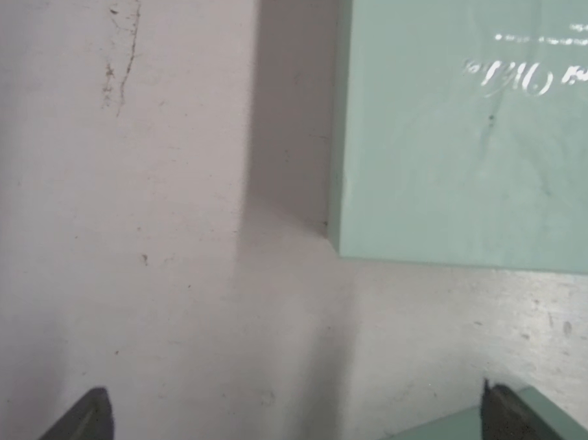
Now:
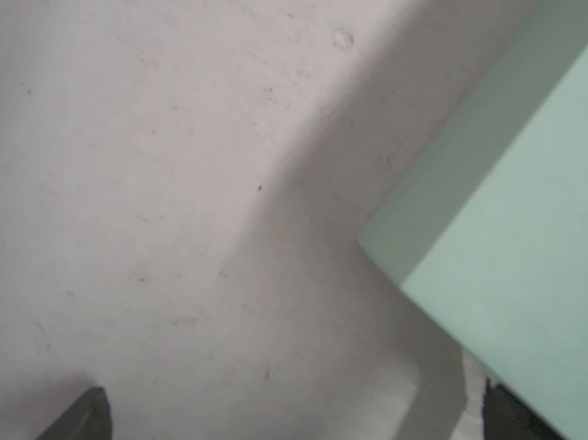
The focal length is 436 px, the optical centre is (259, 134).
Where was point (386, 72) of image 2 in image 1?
[303, 408]
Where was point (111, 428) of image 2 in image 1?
moved
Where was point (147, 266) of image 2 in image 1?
out of view
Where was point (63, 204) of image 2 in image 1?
out of view
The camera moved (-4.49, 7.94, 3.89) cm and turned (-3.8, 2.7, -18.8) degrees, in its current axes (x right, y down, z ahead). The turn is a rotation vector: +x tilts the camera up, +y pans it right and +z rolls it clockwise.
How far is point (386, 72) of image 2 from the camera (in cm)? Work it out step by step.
Same point in image 1: (303, 408)
Lens distortion: small, but non-square pixels can throw off triangulation
Depth ≈ 9.5 cm
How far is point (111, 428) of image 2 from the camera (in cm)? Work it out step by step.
Same point in image 1: it moved, so can't triangulate
Depth ≈ 9.4 cm
